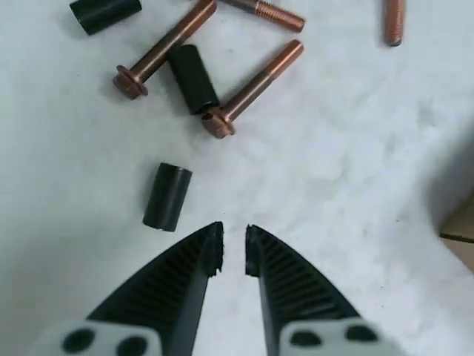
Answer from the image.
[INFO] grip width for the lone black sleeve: 1.7cm.
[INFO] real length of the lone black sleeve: 3.2cm.
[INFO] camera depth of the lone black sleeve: 17.0cm.
